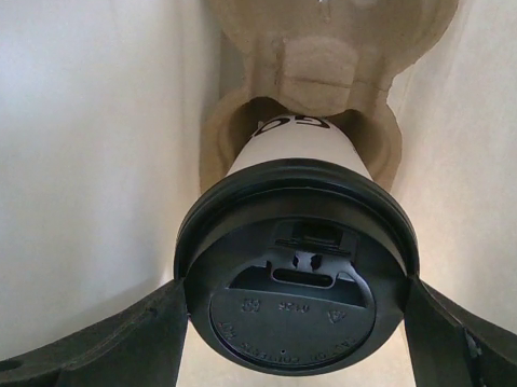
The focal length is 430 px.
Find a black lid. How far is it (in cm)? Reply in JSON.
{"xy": [297, 257], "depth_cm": 12.6}
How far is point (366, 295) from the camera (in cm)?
13.4
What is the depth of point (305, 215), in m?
0.124
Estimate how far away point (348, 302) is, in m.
0.135
